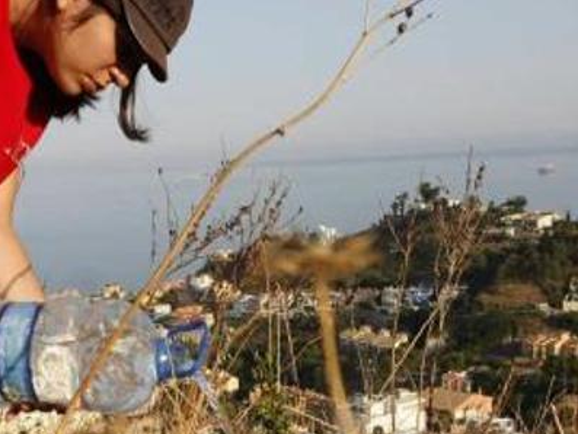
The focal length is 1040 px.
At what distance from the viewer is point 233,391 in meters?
3.24

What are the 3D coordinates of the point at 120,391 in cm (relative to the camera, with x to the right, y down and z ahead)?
(-38, 39, 232)

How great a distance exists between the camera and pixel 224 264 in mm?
3136

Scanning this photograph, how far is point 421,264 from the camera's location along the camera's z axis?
3.77m

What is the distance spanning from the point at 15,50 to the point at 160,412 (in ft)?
4.18

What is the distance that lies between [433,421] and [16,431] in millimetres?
1393

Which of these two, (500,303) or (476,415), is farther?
(500,303)

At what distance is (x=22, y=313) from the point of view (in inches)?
90.1

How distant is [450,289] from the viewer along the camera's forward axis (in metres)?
3.37

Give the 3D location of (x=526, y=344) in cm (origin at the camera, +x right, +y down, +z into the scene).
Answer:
(184, 100, 841)

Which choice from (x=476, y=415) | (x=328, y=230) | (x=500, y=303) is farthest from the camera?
(x=500, y=303)

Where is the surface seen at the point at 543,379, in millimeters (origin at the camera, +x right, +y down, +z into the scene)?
(1140, 734, 4853)

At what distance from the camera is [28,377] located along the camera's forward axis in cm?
224

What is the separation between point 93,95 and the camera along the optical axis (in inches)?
97.4

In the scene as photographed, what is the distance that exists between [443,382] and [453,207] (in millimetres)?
859

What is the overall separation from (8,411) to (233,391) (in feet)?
2.92

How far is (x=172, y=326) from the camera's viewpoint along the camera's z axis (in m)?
2.34

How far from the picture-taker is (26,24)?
2304 millimetres

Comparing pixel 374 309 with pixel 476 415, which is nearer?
pixel 476 415

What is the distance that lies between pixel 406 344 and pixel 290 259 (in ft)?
9.23

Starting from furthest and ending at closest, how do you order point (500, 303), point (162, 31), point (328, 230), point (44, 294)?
point (500, 303), point (44, 294), point (162, 31), point (328, 230)

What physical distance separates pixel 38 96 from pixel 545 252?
8.11 meters

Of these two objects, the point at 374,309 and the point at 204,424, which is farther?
the point at 374,309
